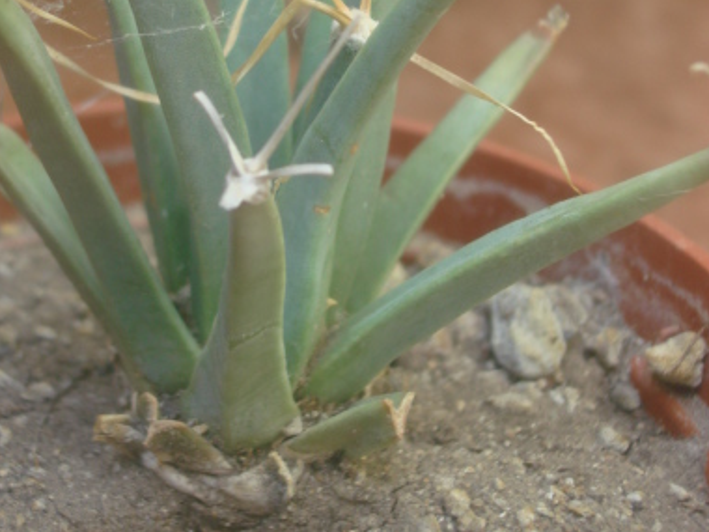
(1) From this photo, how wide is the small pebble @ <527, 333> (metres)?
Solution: 0.012 m
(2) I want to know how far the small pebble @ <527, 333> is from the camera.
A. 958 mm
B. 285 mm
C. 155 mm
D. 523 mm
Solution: B. 285 mm
